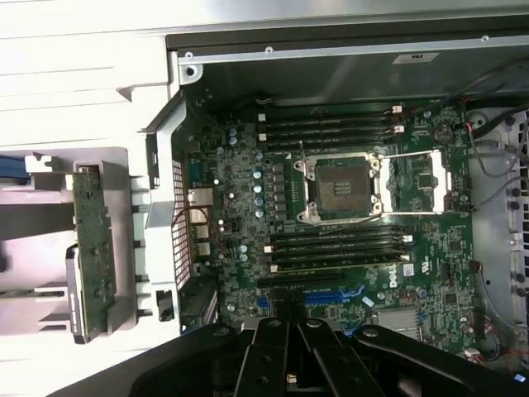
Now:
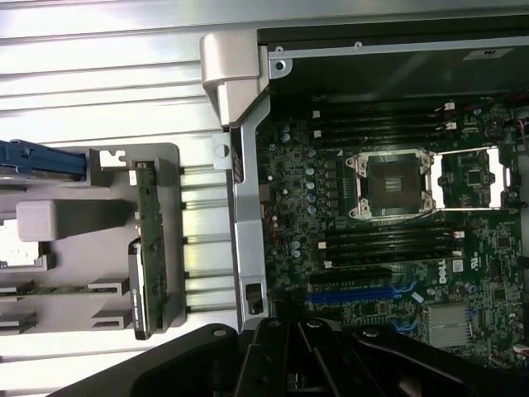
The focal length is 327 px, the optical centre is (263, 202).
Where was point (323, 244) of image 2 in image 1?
[269, 248]
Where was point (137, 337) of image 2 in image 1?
[76, 342]
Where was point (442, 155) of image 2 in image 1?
[390, 158]
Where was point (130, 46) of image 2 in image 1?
[80, 49]
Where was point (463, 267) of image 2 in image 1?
[414, 271]
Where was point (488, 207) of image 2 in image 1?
[432, 211]
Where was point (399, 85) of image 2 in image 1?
[342, 88]
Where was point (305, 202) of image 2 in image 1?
[253, 205]
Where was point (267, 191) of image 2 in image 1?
[211, 195]
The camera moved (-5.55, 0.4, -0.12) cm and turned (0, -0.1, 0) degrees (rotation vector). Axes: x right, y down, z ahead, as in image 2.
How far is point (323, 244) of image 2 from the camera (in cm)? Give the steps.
In image 1: (269, 248)
Lens distortion: small
With the camera's turn undone = (269, 248) rotated by (0, 0.1, 0) degrees = (270, 248)
Shift in x = 270 - 323 = -53 px
Pixels from centre = 270 - 263 = 7 px
Depth = (focal length * move right - pixels from centre * move ahead) / shift = (327 * (-5.55) - 7 * (-0.12)) / (-53) = (-1814.85 - (-0.84)) / (-53) = -1814.01 / (-53) = 34.2 cm
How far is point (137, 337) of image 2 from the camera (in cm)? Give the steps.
In image 1: (76, 342)
Lens distortion: small
With the camera's turn undone = (76, 342) rotated by (0, 0.1, 0) degrees = (77, 342)
Shift in x = 77 - 137 = -60 px
Pixels from centre = 77 - 263 = -186 px
Depth = (focal length * move right - pixels from centre * move ahead) / shift = (327 * (-5.55) - (-186) * (-0.12)) / (-60) = (-1814.85 - 22.32) / (-60) = -1837.17 / (-60) = 30.6 cm
